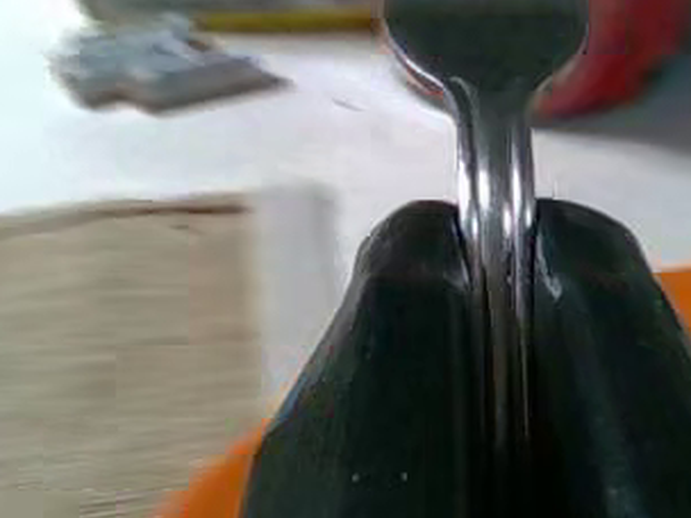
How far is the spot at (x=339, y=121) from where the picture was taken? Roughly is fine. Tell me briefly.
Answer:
The spot at (x=339, y=121) has a depth from the camera of 31 centimetres.
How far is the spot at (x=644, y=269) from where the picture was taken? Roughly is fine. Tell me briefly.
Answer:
The spot at (x=644, y=269) has a depth from the camera of 8 centimetres.
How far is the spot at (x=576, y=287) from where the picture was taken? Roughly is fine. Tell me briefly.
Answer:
The spot at (x=576, y=287) has a depth from the camera of 8 centimetres.
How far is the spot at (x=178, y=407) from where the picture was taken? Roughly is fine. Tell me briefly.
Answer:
The spot at (x=178, y=407) has a depth from the camera of 22 centimetres.
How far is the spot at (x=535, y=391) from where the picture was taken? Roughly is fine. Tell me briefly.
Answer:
The spot at (x=535, y=391) has a depth from the camera of 8 centimetres.
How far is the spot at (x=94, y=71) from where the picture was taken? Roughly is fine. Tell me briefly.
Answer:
The spot at (x=94, y=71) has a depth from the camera of 34 centimetres.
